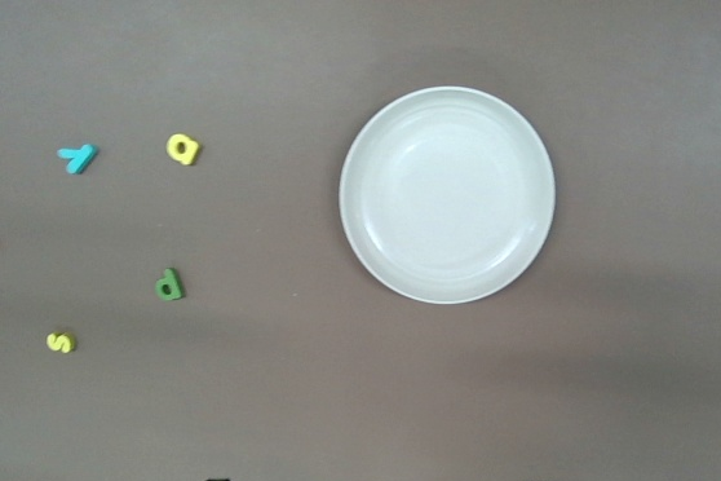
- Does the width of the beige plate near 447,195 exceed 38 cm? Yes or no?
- No.
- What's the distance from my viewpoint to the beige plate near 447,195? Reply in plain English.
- The camera sees the beige plate near 447,195 at a depth of 48.0 cm.
